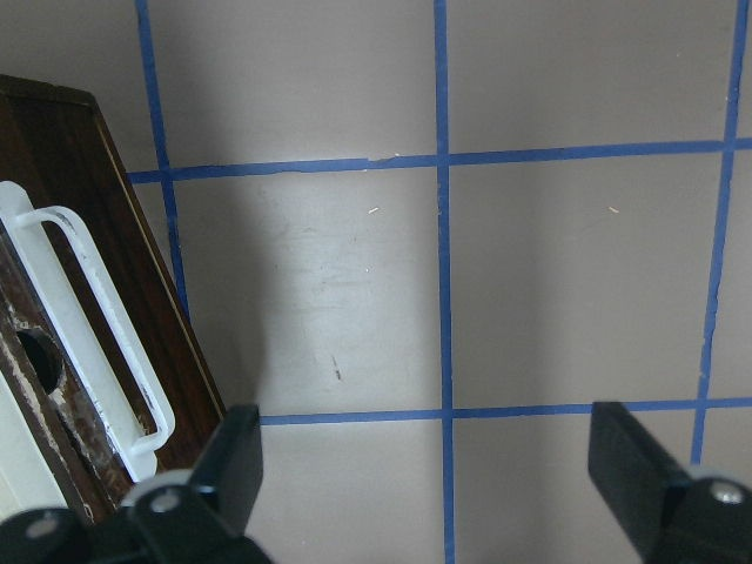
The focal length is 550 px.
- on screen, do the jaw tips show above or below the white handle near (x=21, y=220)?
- below
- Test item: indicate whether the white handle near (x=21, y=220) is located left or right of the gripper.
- left
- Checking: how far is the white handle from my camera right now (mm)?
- ~314 millimeters
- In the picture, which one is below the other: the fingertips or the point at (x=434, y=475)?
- the point at (x=434, y=475)
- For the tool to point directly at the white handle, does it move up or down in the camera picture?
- up
